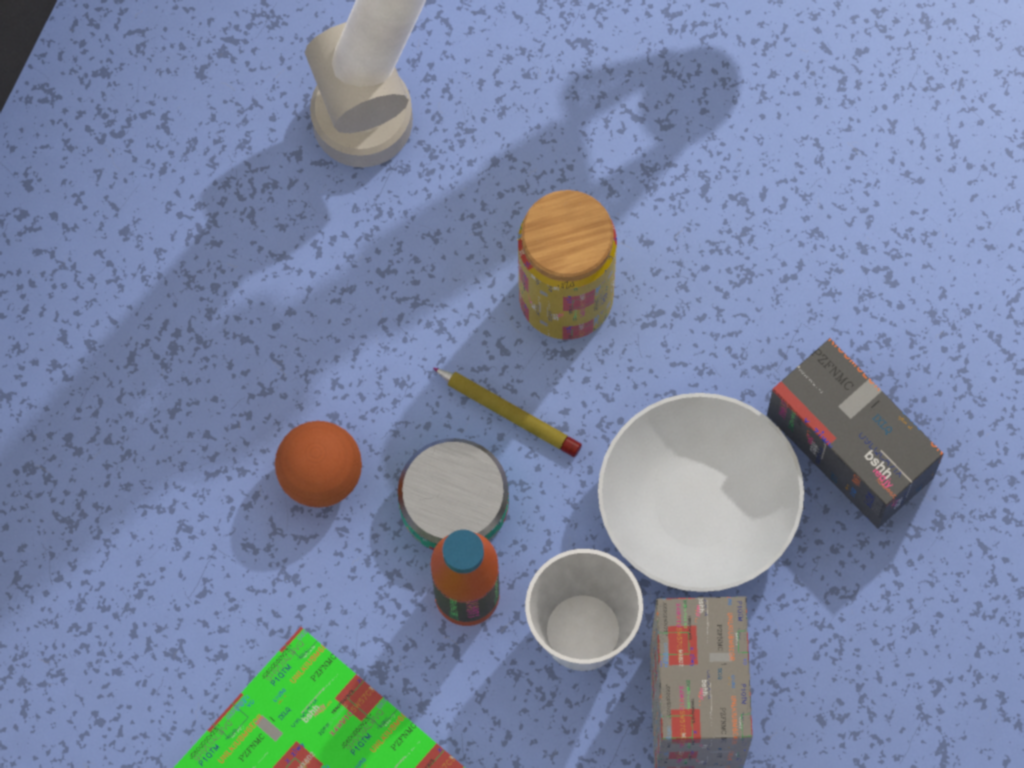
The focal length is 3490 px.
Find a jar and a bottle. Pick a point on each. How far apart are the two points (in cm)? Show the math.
Jar: pixel (566, 264), depth ≈ 259.0 cm
Bottle: pixel (465, 578), depth ≈ 255.8 cm
Offset in the image plane ≈ 24.3 cm
Depth offset = 259.0 - 255.8 = 3.2 cm
Total distance = sqrt(offset in the image plane^2 + depth offset^2) = sqrt(24.3^2 + 3.2^2) = 24.5 cm
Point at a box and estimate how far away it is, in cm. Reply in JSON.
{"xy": [700, 683], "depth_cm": 248.6}
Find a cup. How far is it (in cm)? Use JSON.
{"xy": [584, 608], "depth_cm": 266.8}
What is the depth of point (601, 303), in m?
2.677
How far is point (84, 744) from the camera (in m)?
2.646
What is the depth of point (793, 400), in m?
2.643
